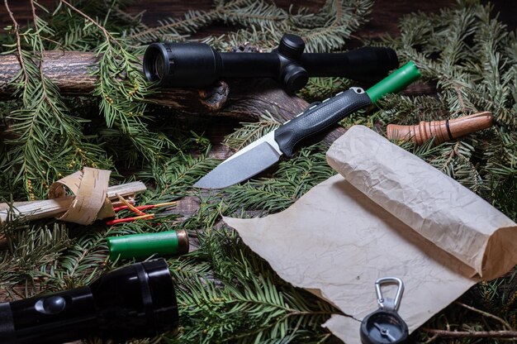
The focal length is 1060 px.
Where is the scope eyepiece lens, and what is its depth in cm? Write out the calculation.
Pixel: (156, 62)
Edges: (156, 43), (156, 80)
Apparent size = 80 − 43 = 37 px
Physical size ≈ 3.8 cm
Distance from the camera = focal length × physical size / apparent size = 1060 × 3.8 / 37 = 108.9 cm
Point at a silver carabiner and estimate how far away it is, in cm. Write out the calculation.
Pixel: (389, 301)
Edges: (389, 277), (389, 309)
Apparent size = 309 − 277 = 32 px
Physical size ≈ 2.7 cm
Distance from the camera = focal length × physical size / apparent size = 1060 × 2.7 / 32 = 89.4 cm
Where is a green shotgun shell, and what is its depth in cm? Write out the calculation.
Pixel: (148, 245)
Edges: (109, 248), (187, 241)
Apparent size = √((187 − 109)² + (248 − 241)²) = 78 px
Physical size ≈ 7.1 cm
Distance from the camera = focal length × physical size / apparent size = 1060 × 7.1 / 78 = 96.5 cm
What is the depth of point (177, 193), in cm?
103.5
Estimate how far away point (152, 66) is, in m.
1.087
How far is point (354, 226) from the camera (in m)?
0.960
